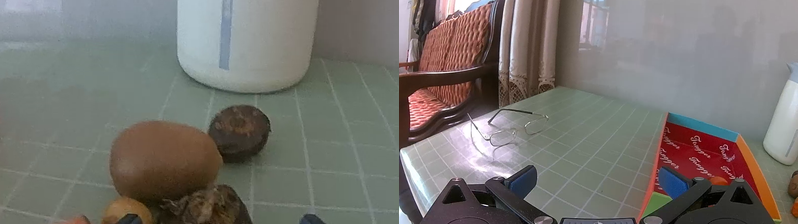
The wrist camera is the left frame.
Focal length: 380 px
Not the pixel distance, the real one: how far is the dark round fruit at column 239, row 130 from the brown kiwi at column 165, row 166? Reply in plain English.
About 0.070 metres apart.
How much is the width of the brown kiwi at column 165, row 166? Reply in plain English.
Probably around 0.058 metres.
